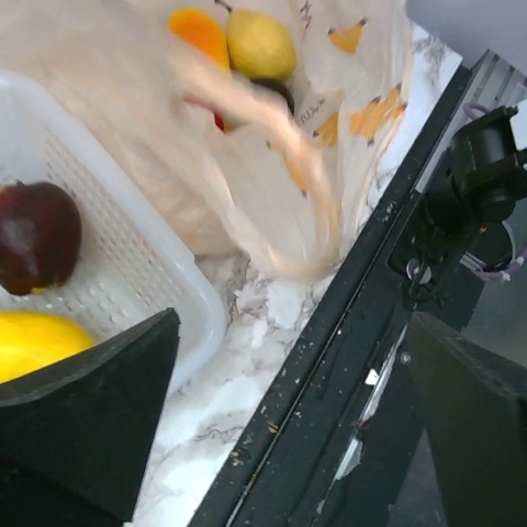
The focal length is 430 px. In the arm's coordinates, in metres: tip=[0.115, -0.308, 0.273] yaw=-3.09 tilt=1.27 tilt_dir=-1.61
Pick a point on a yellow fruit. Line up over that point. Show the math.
Yellow fruit: pixel (2, 345)
Spot straight below the gripper: (219, 395)
Offset right in the picture ≈ -0.153 m
Offset up in the picture ≈ 0.022 m
Picture right, in the arm's axes = (cos(yaw), sin(yaw)) = (cos(-3.09), sin(-3.09)) = (-0.999, -0.052)
Picture up, in the arm's axes = (-sin(yaw), cos(yaw)) = (0.052, -0.999)
Move = offset right × picture right + offset up × picture up = -0.153 × (-0.999, -0.052) + 0.022 × (0.052, -0.999) = (0.154, -0.014) m
Goal = tip + move = (0.115, -0.308) + (0.154, -0.014) = (0.269, -0.322) m
Length of the move = √(0.154² + (-0.014)²) = 0.155 m
Lined up before the move (within 0.02 m)? 0.155 ≥ 0.02, so no
